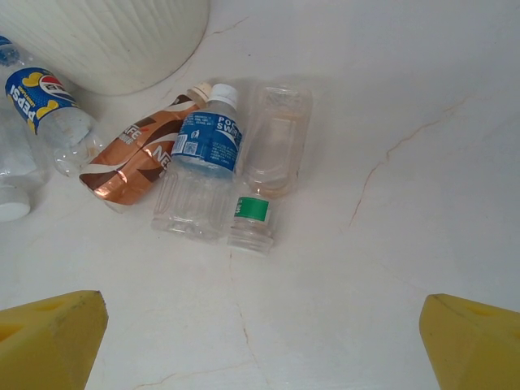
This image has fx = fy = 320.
To approach the blue-labelled bottle @ (192, 209) from the side facing the white cap @ (15, 206), do I come in from the right or left, in the camera view?
a) left b) right
Answer: a
Which side of the image centre has room free of the white cap @ (15, 206), right or left?
a) left b) right
Answer: b
